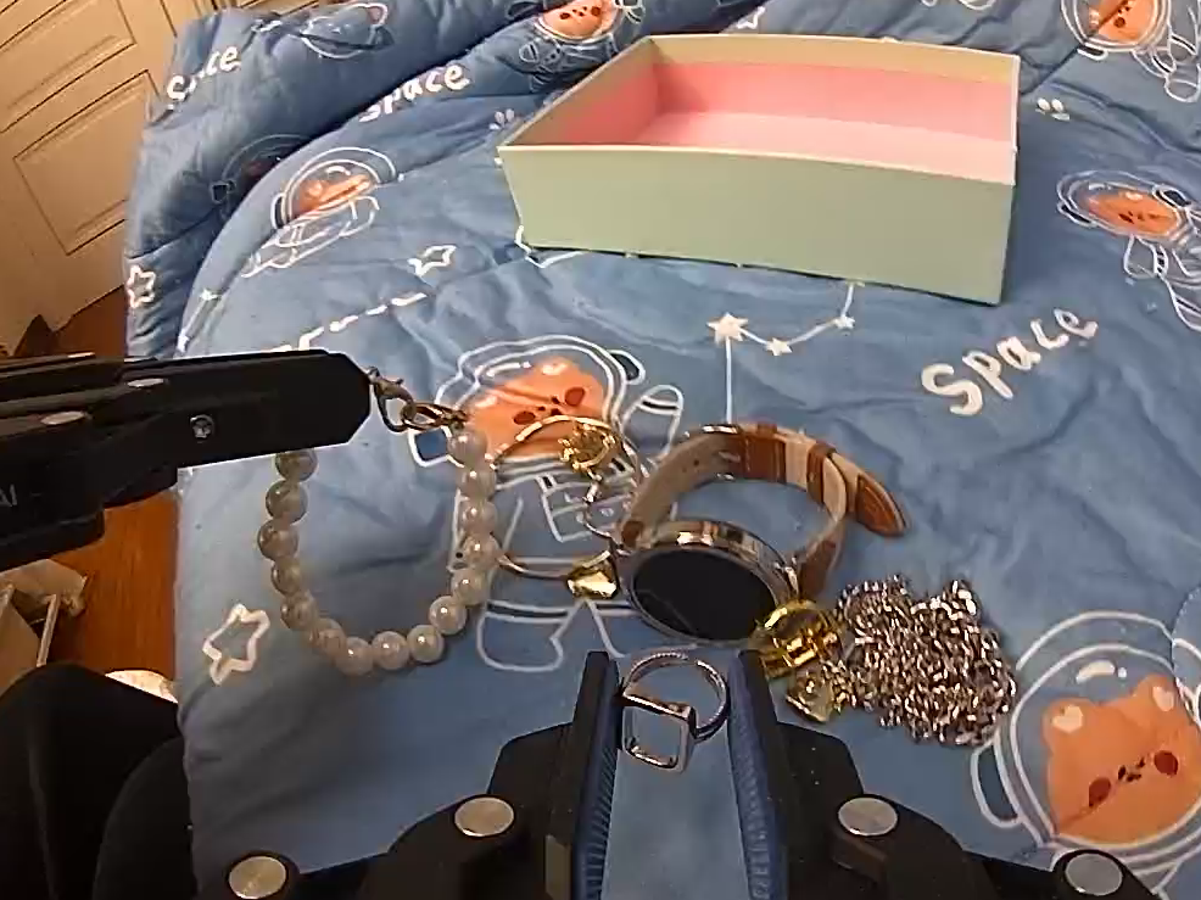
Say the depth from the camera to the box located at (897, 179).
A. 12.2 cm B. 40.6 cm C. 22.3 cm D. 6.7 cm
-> C.
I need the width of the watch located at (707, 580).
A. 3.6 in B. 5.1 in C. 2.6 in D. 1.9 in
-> C.
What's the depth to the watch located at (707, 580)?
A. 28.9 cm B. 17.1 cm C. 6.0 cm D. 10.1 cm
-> B.
